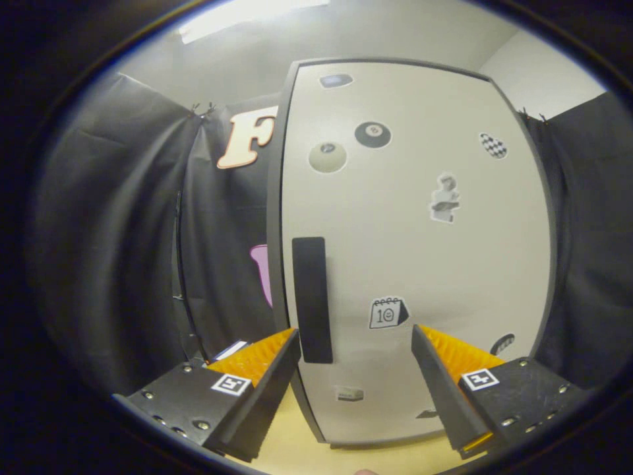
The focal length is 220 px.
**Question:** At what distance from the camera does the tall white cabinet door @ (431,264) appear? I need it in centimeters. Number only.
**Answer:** 19

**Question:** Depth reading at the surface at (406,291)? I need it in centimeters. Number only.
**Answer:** 20

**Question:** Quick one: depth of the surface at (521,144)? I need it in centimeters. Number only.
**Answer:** 17

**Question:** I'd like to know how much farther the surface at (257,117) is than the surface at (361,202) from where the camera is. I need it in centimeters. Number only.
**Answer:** 54

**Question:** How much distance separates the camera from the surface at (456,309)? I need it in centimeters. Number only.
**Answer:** 19

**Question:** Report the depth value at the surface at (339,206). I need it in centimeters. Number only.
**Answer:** 21

